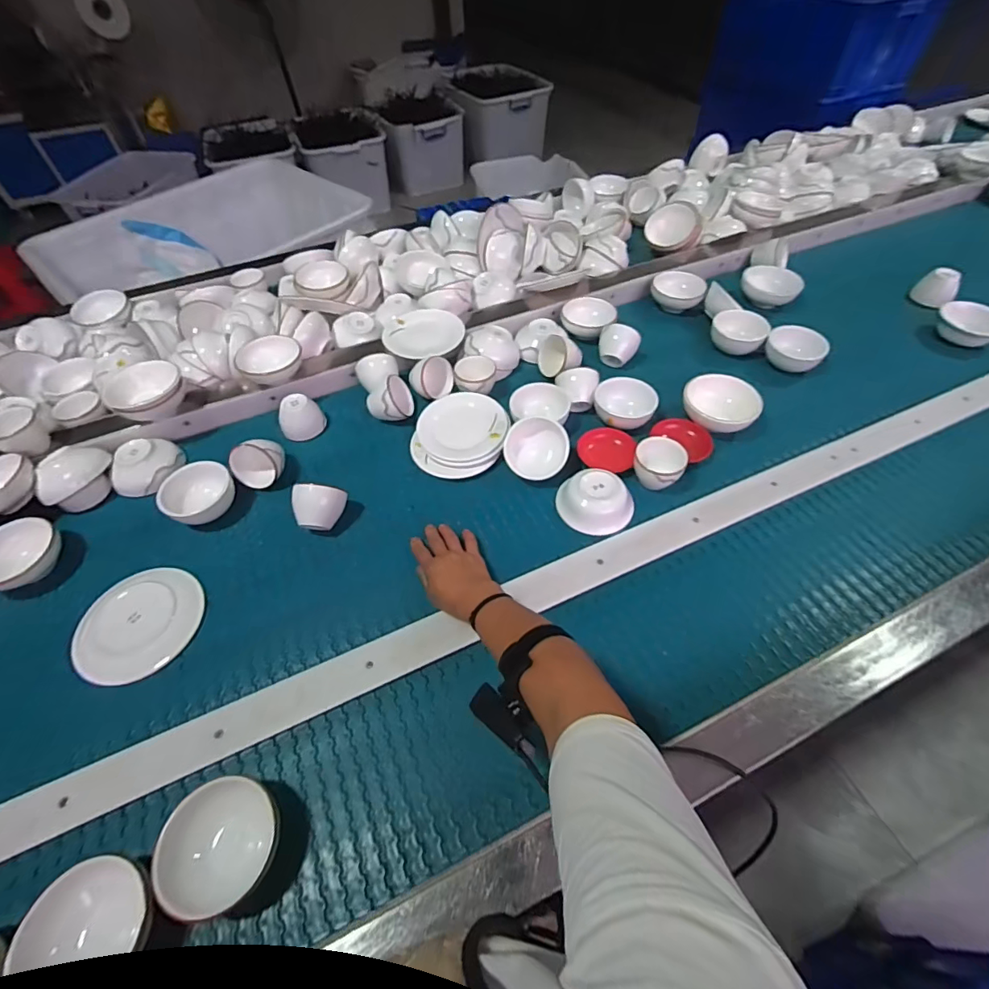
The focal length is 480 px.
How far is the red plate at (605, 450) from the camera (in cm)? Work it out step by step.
Edge pixels: (575, 449), (635, 449)
True size ≈ 9.5 cm
Size in pixels = 635 - 575 = 60 px
Distance from the camera = focal length * true size / size in pixels = 480 * 9.5 / 60 = 76.0 cm
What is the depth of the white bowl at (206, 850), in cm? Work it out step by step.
Edge pixels: (214, 779), (214, 918)
True size ≈ 13.4 cm
Size in pixels = 918 - 779 = 139 px
Distance from the camera = focal length * true size / size in pixels = 480 * 13.4 / 139 = 46.3 cm
